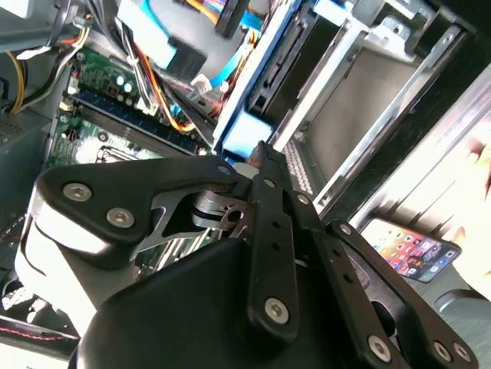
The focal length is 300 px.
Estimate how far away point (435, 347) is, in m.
0.079
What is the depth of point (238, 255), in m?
0.085
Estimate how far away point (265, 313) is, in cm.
6.2
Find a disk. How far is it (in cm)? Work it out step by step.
Location: (246, 127)
Edges: (237, 154), (258, 118)
Apparent size = sqrt((258 - 237)**2 + (154 - 118)**2) = 42 px
Real size ~ 2.7 cm
Distance from the camera = focal length * real size / apparent size = 300 * 2.7 / 42 = 19.3 cm
